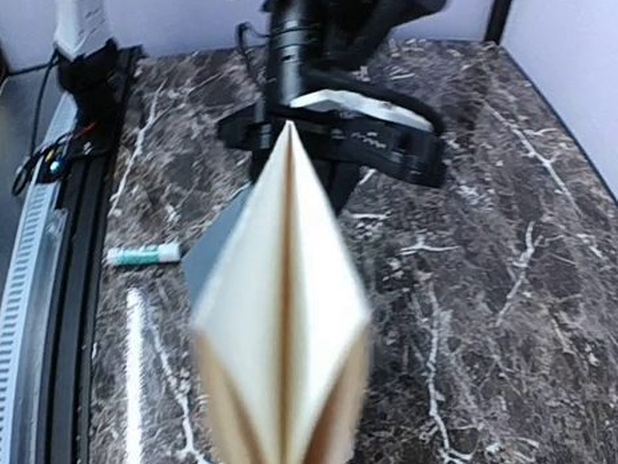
Of the point at 521,154 and the point at 381,364, the one in front from the camera's view is the point at 381,364.
Between the point at 66,217 and the point at 495,384, the one that lies farther from the camera is the point at 66,217.
Between the point at 111,232 and the point at 447,15, the one that lies farther from the camera is the point at 447,15.
In this image, the depth of the point at 56,297 is roughly 45.5 centimeters.
